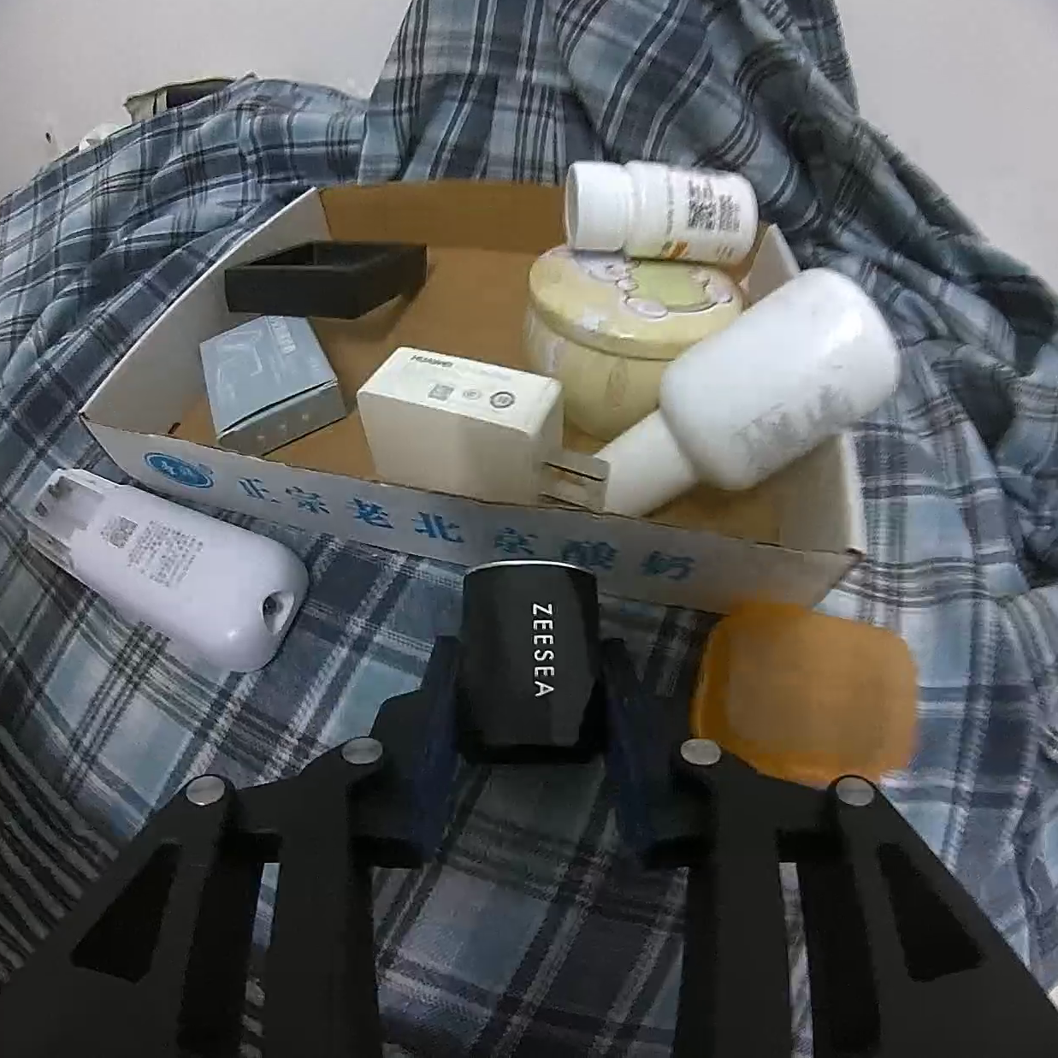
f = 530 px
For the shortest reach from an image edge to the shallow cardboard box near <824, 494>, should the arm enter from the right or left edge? right
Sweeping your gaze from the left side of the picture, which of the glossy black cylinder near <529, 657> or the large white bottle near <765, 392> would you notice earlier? the glossy black cylinder
